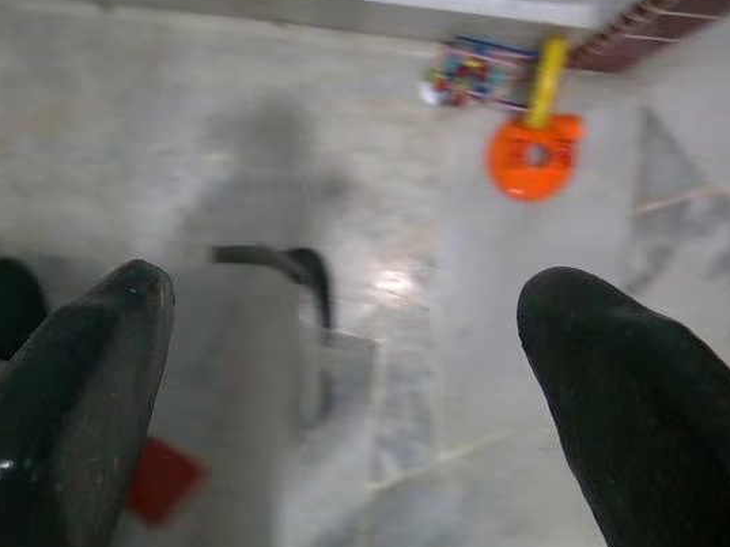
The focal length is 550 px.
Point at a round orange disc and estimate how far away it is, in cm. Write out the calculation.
Location: (530, 161)
Endpoints: (488, 158), (574, 158)
Span in the image = 574 - 488 = 86 px
Actual span ≈ 8.6 cm
Distance from the camera = focal length × actual span / span in the image = 550 × 8.6 / 86 = 55.0 cm
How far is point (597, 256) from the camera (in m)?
0.595
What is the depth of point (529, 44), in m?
0.549
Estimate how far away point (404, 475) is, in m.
0.617
